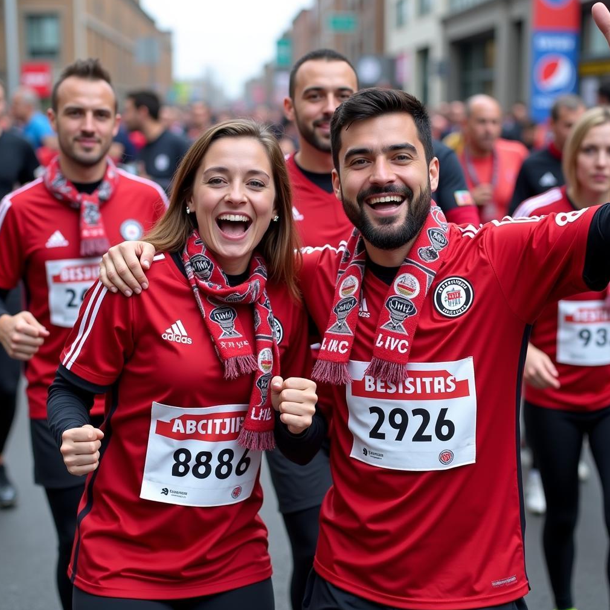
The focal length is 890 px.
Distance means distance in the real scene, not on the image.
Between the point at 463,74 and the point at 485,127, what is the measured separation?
25.4m

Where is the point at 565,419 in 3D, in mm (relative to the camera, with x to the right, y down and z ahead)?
(1088, 479, 3738)

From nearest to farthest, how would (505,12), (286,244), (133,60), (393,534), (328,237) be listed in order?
(393,534) < (286,244) < (328,237) < (505,12) < (133,60)

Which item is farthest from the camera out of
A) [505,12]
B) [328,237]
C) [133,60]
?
[133,60]

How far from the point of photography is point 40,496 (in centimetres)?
570

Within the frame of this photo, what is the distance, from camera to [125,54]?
6792 cm

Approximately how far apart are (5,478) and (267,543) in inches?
130

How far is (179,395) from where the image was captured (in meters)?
2.56

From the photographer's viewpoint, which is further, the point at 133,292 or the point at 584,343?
the point at 584,343

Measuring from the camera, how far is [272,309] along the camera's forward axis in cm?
279

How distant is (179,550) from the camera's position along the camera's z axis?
257cm

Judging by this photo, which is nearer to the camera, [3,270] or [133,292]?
[133,292]

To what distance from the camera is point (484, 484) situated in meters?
2.45

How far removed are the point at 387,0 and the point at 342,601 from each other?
137 feet

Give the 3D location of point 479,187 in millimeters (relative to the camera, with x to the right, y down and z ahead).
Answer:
(1345, -903, 6865)

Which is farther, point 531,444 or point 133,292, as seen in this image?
point 531,444

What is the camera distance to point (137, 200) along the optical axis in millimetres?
4195

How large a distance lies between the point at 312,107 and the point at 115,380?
1.80m

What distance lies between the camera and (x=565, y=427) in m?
3.73

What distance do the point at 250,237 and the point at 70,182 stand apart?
1.64 meters

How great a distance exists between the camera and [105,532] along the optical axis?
2568 mm

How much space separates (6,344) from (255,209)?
4.25 ft

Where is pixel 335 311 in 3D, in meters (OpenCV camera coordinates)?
(0.09, 0.02, 2.54)
